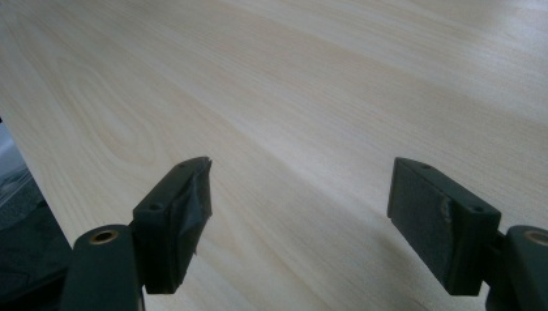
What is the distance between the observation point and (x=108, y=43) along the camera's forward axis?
24.7 centimetres

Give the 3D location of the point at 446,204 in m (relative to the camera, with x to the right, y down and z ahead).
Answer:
(0.044, 0.013, 0.072)

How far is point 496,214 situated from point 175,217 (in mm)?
76

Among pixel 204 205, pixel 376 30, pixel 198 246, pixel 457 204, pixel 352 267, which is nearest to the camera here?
pixel 457 204

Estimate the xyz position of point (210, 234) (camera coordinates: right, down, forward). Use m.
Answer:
(-0.032, 0.040, 0.142)

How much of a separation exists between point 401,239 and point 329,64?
0.107m

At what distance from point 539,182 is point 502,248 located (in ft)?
0.258

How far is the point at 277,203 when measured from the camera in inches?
5.54

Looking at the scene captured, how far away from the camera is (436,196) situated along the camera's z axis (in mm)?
76

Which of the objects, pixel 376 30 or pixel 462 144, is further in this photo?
pixel 376 30

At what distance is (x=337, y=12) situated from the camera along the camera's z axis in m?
0.191

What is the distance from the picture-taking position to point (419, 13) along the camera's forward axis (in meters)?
0.172

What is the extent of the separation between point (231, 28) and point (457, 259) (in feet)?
0.664

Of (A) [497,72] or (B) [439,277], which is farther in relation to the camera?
(A) [497,72]

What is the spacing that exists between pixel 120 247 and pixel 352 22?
18.2 cm

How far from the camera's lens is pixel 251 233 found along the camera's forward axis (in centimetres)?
13.7

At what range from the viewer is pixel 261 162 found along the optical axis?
0.502 feet

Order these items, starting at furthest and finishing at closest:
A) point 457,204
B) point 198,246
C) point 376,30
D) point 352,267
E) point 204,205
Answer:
1. point 376,30
2. point 198,246
3. point 352,267
4. point 204,205
5. point 457,204

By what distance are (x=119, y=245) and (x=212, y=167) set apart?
10.0cm

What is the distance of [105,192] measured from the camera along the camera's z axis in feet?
0.562

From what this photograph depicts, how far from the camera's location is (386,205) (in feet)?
0.418

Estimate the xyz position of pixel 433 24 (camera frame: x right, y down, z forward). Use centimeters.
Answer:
(9.4, -7.7, 16.6)

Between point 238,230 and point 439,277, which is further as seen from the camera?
point 238,230
